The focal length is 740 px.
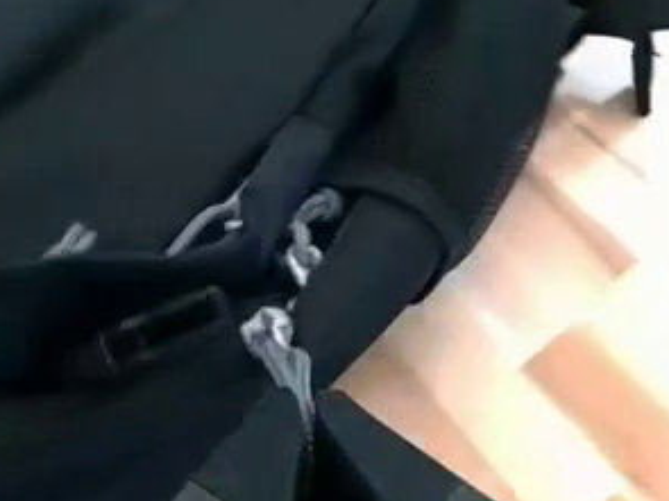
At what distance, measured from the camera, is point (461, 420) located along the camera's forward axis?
256mm

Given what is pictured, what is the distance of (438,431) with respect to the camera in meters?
0.251

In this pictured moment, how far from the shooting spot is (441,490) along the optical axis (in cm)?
7.3

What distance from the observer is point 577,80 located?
0.379m

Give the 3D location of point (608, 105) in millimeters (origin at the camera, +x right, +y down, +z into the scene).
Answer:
(129, -68, 374)

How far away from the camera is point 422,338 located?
0.888 feet

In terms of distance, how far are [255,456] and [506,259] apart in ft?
0.778

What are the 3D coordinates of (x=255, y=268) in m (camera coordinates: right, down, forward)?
(-0.023, 0.005, 0.209)

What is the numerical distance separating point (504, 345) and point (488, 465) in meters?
0.048

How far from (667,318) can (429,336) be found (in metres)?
0.103

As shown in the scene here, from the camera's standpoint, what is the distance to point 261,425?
8.7 cm

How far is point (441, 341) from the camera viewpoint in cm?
27.2

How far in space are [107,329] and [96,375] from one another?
13 millimetres

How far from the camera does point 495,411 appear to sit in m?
0.261

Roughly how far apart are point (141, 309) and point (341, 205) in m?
0.070

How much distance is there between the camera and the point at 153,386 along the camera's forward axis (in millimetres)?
196

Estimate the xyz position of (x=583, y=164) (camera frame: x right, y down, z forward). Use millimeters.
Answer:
(109, -38, 346)
